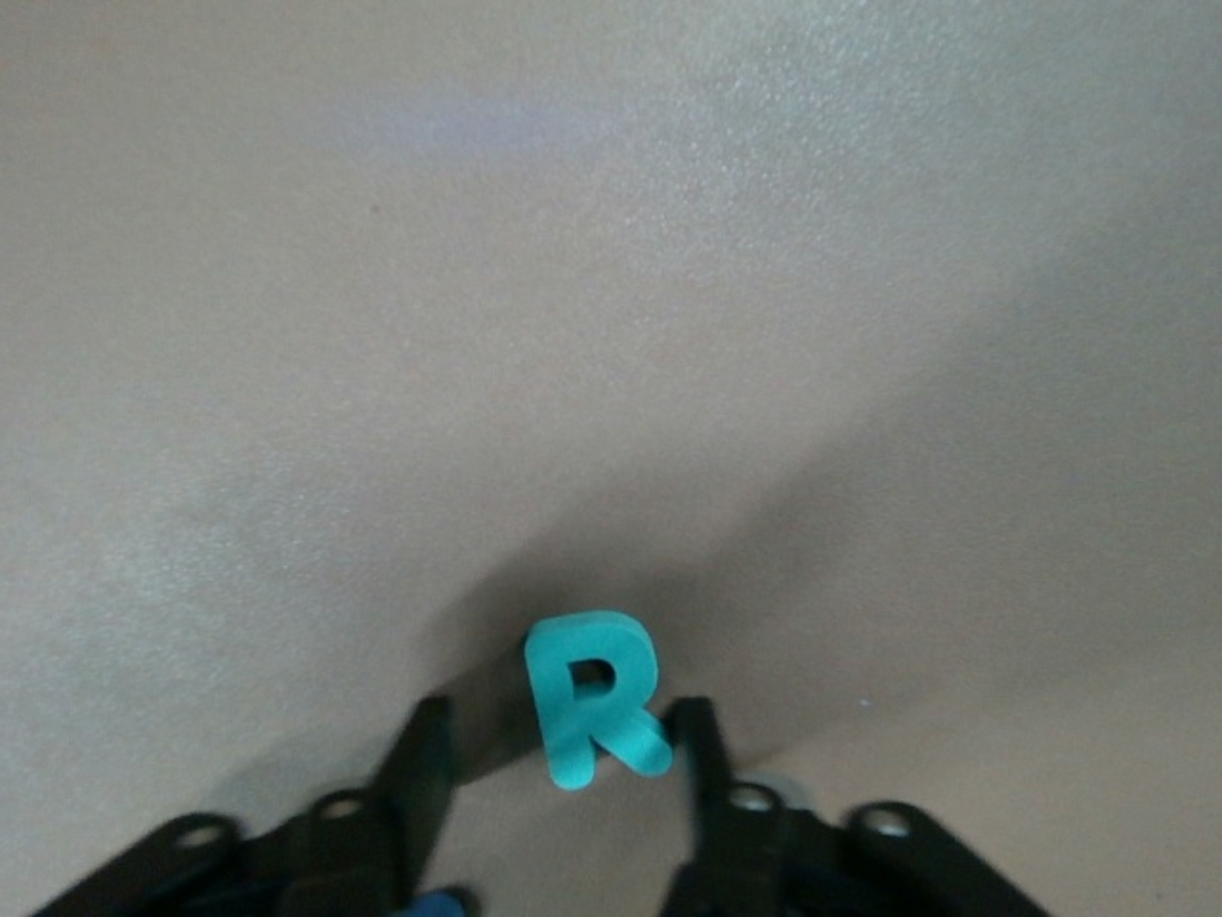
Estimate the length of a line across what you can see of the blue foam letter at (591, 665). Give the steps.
Actual span ≈ 2.9 cm
Edges: (582, 612), (607, 751)
Apparent span = sqrt((607 - 582)^2 + (751 - 612)^2) = 141 px
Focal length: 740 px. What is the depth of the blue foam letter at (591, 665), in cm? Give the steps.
Depth = focal length * actual span / apparent span = 740 * 2.9 / 141 = 15.2 cm
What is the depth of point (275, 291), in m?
0.144
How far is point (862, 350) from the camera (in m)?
0.145
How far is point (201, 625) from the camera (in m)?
0.153
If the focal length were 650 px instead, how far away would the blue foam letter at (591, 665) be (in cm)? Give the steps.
Depth = focal length * actual span / apparent span = 650 * 2.9 / 141 = 13.4 cm
